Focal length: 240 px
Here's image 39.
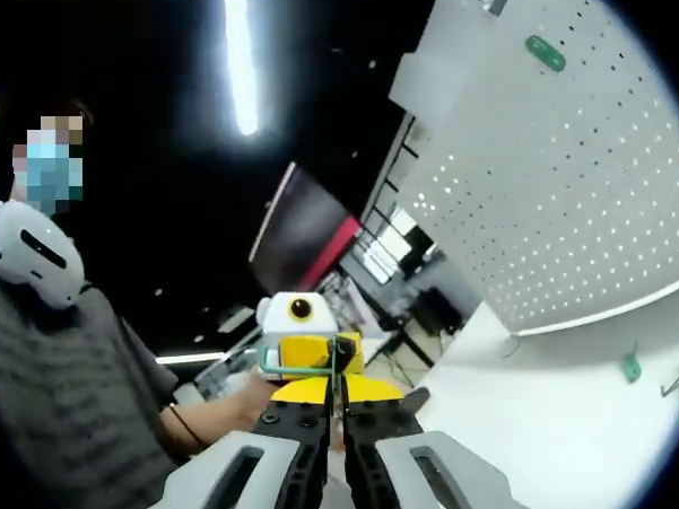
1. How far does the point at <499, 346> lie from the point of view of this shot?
384 millimetres
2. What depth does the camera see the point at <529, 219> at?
236 millimetres
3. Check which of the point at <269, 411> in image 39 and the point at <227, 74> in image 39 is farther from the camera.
the point at <227, 74> in image 39
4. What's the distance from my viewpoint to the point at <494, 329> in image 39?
455 millimetres
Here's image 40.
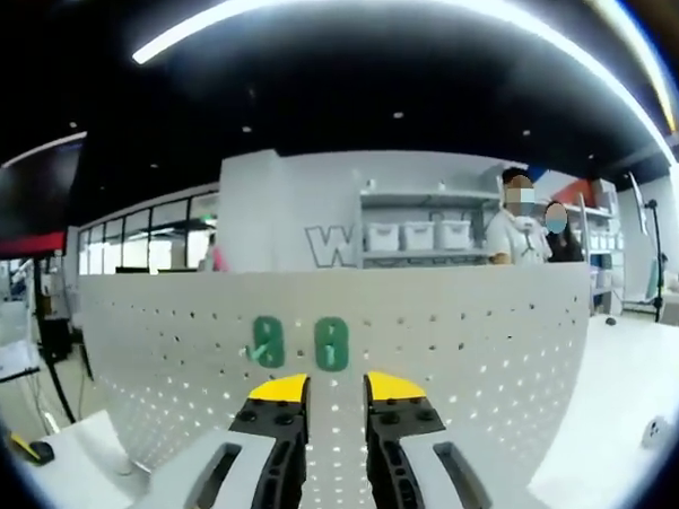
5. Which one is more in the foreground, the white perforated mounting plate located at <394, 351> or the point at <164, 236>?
the white perforated mounting plate located at <394, 351>
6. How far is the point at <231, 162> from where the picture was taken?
2664 millimetres
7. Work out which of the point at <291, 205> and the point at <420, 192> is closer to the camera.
the point at <420, 192>
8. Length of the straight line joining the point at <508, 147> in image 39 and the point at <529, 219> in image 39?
98 millimetres
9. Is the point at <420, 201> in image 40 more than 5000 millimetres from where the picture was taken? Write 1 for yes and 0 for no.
0
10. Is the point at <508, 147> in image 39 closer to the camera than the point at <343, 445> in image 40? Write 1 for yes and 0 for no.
0
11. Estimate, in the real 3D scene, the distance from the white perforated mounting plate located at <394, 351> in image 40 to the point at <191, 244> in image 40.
3939 millimetres
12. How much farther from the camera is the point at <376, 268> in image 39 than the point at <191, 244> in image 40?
2408 millimetres
